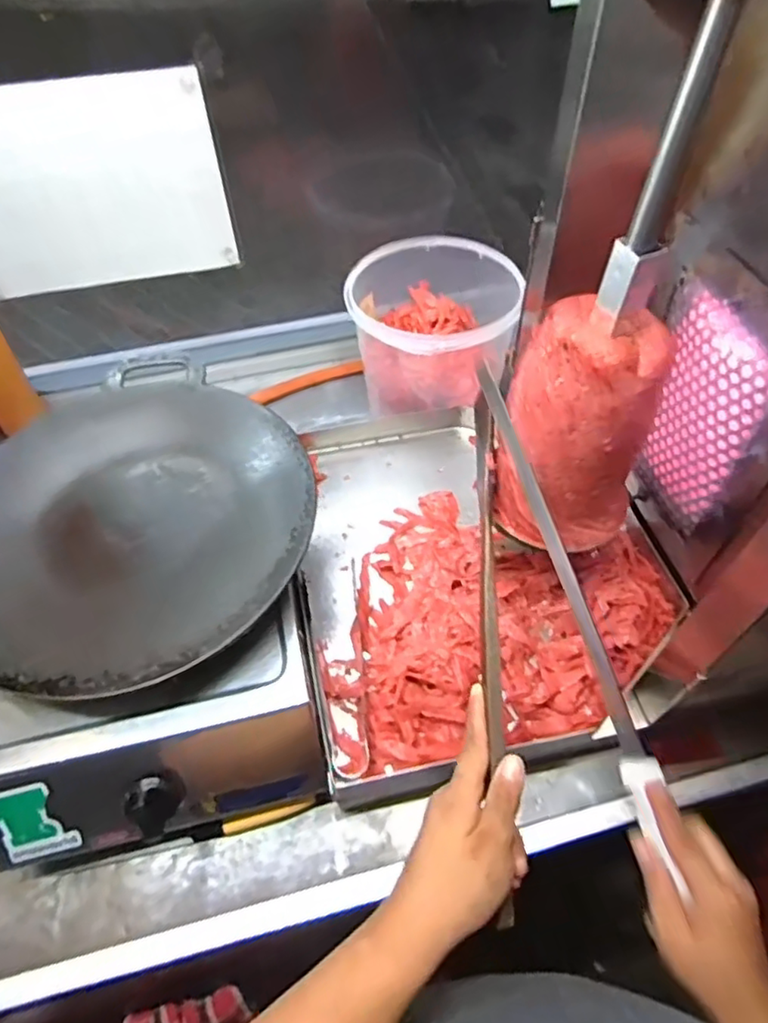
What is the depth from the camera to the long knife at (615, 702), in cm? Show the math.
Edge pixels: (485, 364), (689, 899)
Real span parallel to the image plane: about 46.3 cm
Span in the image = sqrt((689 - 485)^2 + (899 - 364)^2) = 573 px
Focal length: about 610 px
Depth = focal length * real span / span in the image = 610 * 46.3 / 573 = 49.3 cm
